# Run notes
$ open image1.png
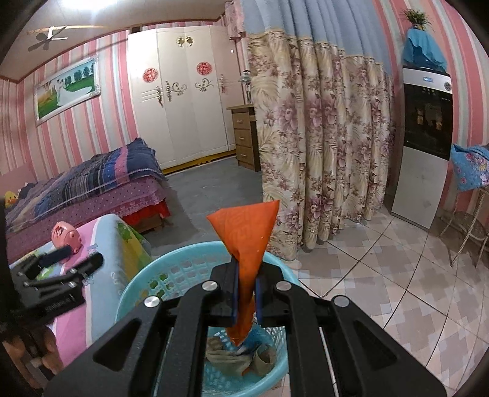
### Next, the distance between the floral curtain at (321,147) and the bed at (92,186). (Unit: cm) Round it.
about 123 cm

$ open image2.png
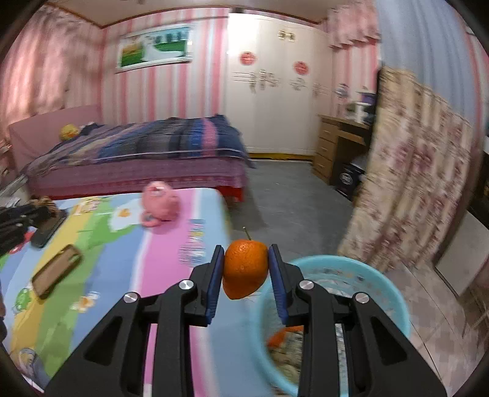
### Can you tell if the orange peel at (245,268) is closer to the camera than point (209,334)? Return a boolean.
true

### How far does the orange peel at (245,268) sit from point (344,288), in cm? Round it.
about 31 cm

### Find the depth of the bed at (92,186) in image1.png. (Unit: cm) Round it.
about 86 cm

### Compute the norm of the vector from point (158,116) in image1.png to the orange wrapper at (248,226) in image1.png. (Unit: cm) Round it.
about 250 cm

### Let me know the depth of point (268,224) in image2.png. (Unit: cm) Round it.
about 125 cm

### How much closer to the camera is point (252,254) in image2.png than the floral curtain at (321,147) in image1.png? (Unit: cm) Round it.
53 cm

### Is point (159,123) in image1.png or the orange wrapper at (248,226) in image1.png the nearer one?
the orange wrapper at (248,226) in image1.png

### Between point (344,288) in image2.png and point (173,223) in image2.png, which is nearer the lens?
point (344,288) in image2.png

